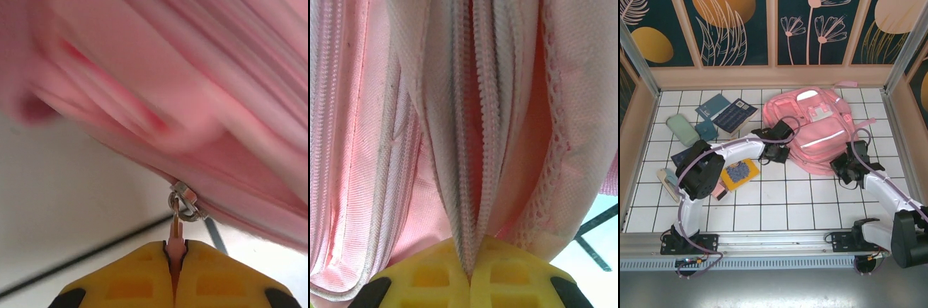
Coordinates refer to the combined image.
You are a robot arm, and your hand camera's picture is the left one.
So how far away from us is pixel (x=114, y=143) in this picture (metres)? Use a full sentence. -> By my estimate, pixel (x=114, y=143) is 0.103m from the camera.
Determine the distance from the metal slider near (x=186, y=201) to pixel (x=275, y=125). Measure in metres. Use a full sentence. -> distance from the metal slider near (x=186, y=201) to pixel (x=275, y=125) is roughly 0.042m
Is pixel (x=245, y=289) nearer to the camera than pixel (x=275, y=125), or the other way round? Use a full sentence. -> The nearer to the camera, of pixel (x=275, y=125) and pixel (x=245, y=289), is pixel (x=245, y=289).
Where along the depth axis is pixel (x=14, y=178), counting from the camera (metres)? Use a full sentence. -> Measured from the camera, pixel (x=14, y=178) is 0.112m away.
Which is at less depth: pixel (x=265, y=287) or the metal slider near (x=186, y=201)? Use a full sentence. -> Looking at pixel (x=265, y=287) and the metal slider near (x=186, y=201), what sits nearer the lens is pixel (x=265, y=287).
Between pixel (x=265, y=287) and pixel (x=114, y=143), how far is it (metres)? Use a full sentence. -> The real-world distance between pixel (x=114, y=143) and pixel (x=265, y=287) is approximately 0.067m.
